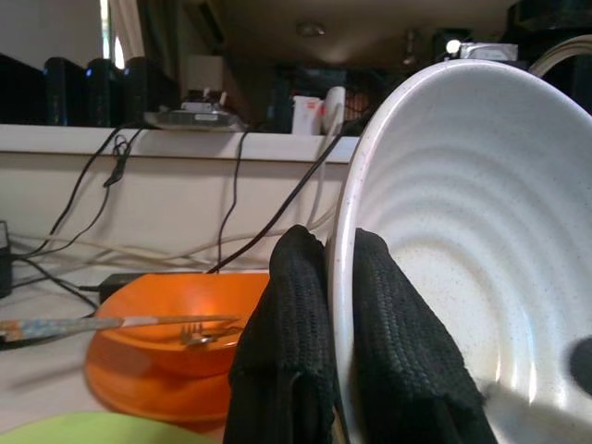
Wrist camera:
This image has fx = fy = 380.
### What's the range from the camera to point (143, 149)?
528 millimetres.

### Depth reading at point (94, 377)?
323 millimetres.

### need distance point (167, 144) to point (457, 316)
474 millimetres.

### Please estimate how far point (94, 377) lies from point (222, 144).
324 millimetres.

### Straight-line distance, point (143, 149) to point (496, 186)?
488 millimetres.

